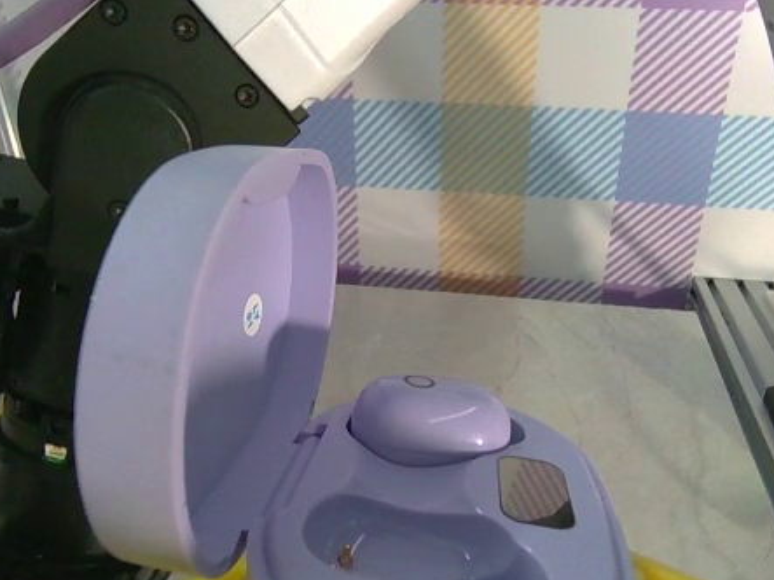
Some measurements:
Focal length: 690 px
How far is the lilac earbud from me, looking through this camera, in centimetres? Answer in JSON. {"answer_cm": 8.4}
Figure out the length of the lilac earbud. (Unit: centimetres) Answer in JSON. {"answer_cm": 2.1}
